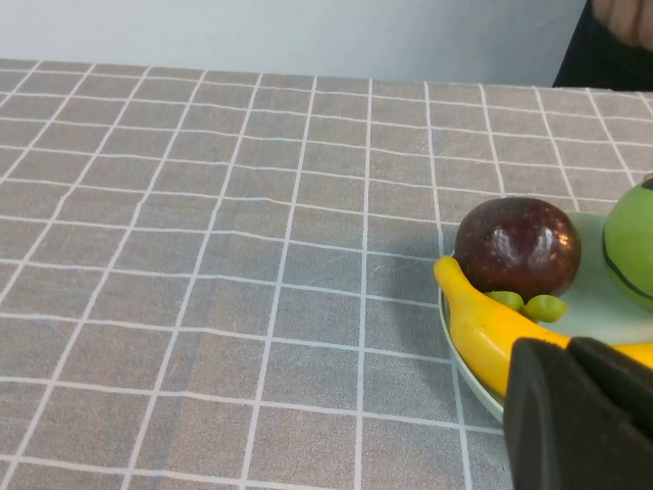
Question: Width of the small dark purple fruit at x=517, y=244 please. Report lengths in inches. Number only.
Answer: 2.4

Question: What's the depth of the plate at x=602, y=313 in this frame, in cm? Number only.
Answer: 34.5

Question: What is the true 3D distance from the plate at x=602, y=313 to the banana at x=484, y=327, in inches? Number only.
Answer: 3.9

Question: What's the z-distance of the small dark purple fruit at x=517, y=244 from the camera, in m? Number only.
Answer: 0.307

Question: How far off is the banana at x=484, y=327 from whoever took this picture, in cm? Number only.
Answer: 28.5

